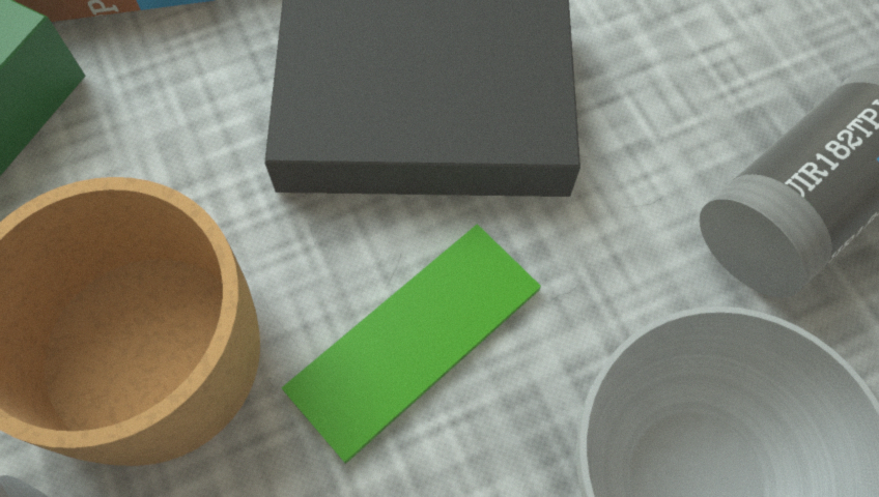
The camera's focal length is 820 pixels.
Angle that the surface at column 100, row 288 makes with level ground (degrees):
0 deg
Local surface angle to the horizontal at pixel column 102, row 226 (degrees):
88 deg
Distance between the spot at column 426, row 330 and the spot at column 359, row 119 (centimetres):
8.3cm
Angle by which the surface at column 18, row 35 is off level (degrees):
1 deg
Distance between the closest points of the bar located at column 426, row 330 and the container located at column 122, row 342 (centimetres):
1.0cm
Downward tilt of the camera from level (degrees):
66 deg
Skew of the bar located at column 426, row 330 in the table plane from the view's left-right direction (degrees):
43 deg
